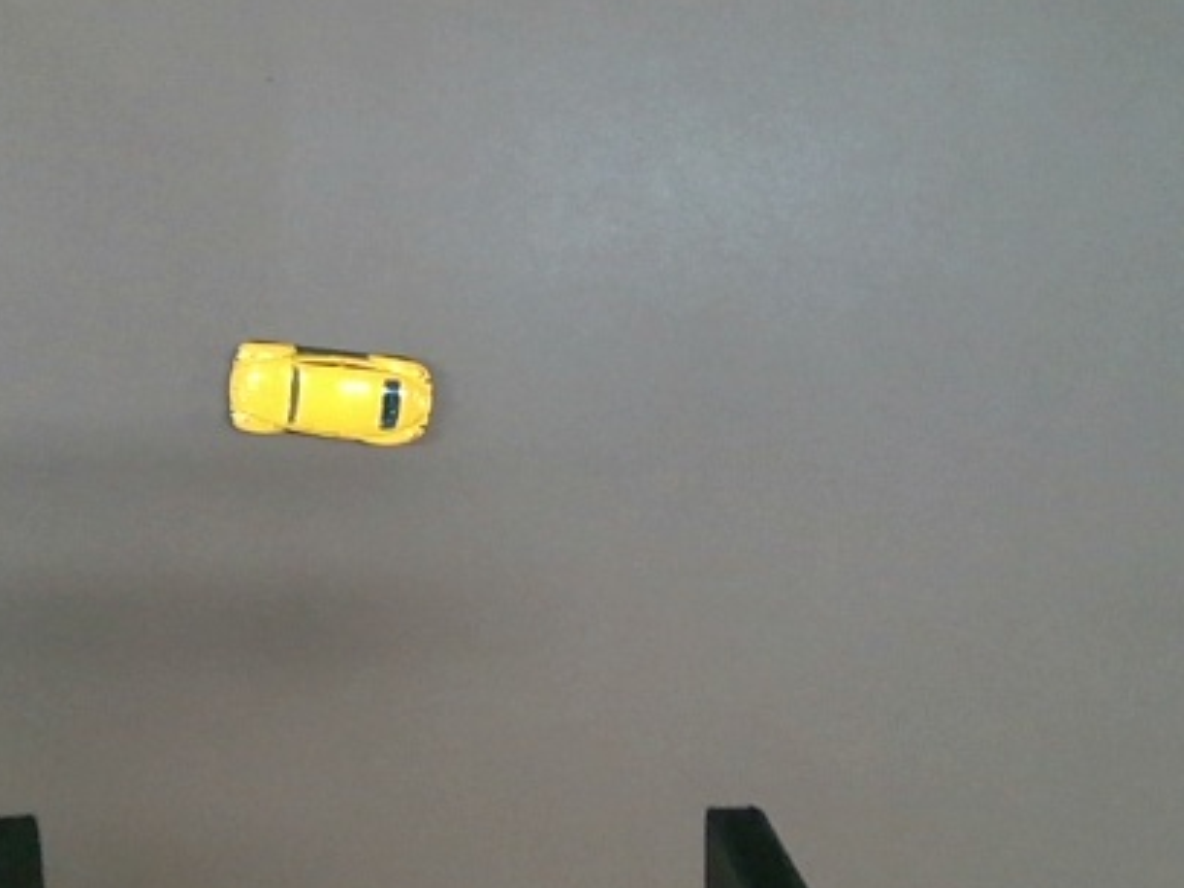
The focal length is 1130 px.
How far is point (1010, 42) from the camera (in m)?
0.572
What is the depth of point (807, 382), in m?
0.596
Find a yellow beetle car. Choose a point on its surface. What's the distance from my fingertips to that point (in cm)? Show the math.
Where the fingertips would meet: at (377, 828), depth ≈ 16.4 cm
Yellow beetle car: at (312, 391), depth ≈ 56.7 cm
Forward = object depth − fingertip depth = 56.7 − 16.4 = 40.3 cm
Right of the fingertips ≈ -5.9 cm
Down from the fingertips ≈ -7.3 cm
Straight-line distance = √(forward² + right² + down²) = √(40.3² + (-5.9)² + (-7.3)²) = 41.4 cm
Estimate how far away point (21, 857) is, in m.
0.159
